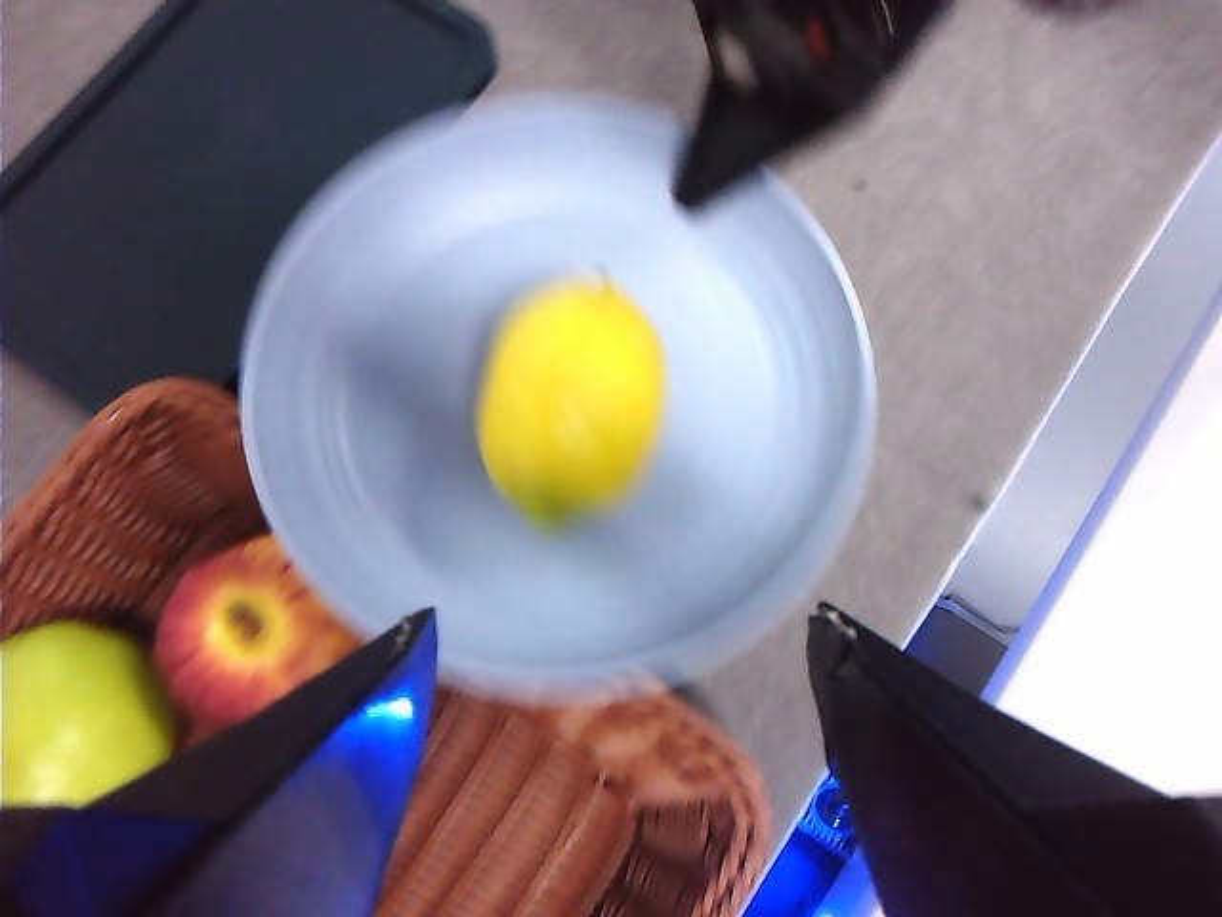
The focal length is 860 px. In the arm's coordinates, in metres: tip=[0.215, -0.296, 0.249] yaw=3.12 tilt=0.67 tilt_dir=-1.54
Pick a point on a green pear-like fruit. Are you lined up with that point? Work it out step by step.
Green pear-like fruit: pixel (86, 725)
Spot straight below the gripper: (650, 694)
Gap right in the image ≈ -0.192 m
Gap up in the image ≈ -0.008 m
Image right, in the arm's axes = (cos(yaw), sin(yaw)) = (cos(3.12), sin(3.12)) = (-1.000, 0.022)
Image up, in the arm's axes = (-sin(yaw), cos(yaw)) = (-0.022, -1.000)
Move = gap right · image right + gap up · image up = -0.192 · (-1.000, 0.022) + (-0.008) · (-0.022, -1.000) = (0.192, 0.004) m
Goal = tip + move = (0.215, -0.296) + (0.192, 0.004) = (0.407, -0.292) m
Length of the move = √(0.192² + 0.004²) = 0.192 m
Lined up (within 0.02 m)? 0.192 ≥ 0.02, so no
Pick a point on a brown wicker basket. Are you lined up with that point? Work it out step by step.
Brown wicker basket: pixel (625, 807)
Spot straight below the gripper: (650, 694)
Gap right in the image ≈ -0.012 m
Gap up in the image ≈ -0.040 m
Image right, in the arm's axes = (cos(yaw), sin(yaw)) = (cos(3.12), sin(3.12)) = (-1.000, 0.022)
Image up, in the arm's axes = (-sin(yaw), cos(yaw)) = (-0.022, -1.000)
Move = gap right · image right + gap up · image up = -0.012 · (-1.000, 0.022) + (-0.040) · (-0.022, -1.000) = (0.013, 0.040) m
Goal = tip + move = (0.215, -0.296) + (0.013, 0.040) = (0.228, -0.256) m
Length of the move = √(0.013² + 0.040²) = 0.042 m
Lined up (within 0.02 m)? 0.042 ≥ 0.02, so no
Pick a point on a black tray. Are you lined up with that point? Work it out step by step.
Black tray: pixel (146, 209)
Spot straight below the gripper: (650, 694)
Gap right in the image ≈ -0.240 m
Gap up in the image ≈ 0.232 m
Image right, in the arm's axes = (cos(yaw), sin(yaw)) = (cos(3.12), sin(3.12)) = (-1.000, 0.022)
Image up, in the arm's axes = (-sin(yaw), cos(yaw)) = (-0.022, -1.000)
Move = gap right · image right + gap up · image up = -0.240 · (-1.000, 0.022) + 0.232 · (-0.022, -1.000) = (0.235, -0.237) m
Goal = tip + move = (0.215, -0.296) + (0.235, -0.237) = (0.450, -0.533) m
Length of the move = √(0.235² + (-0.237)²) = 0.334 m
Lined up (within 0.02 m)? 0.334 ≥ 0.02, so no
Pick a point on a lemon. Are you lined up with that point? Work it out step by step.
Lemon: pixel (575, 373)
Spot straight below the gripper: (650, 694)
Gap right in the image ≈ -0.018 m
Gap up in the image ≈ 0.084 m
Image right, in the arm's axes = (cos(yaw), sin(yaw)) = (cos(3.12), sin(3.12)) = (-1.000, 0.022)
Image up, in the arm's axes = (-sin(yaw), cos(yaw)) = (-0.022, -1.000)
Move = gap right · image right + gap up · image up = -0.018 · (-1.000, 0.022) + 0.084 · (-0.022, -1.000) = (0.016, -0.084) m
Goal = tip + move = (0.215, -0.296) + (0.016, -0.084) = (0.231, -0.380) m
Length of the move = √(0.016² + (-0.084)²) = 0.086 m
Lined up (within 0.02 m)? 0.086 ≥ 0.02, so no
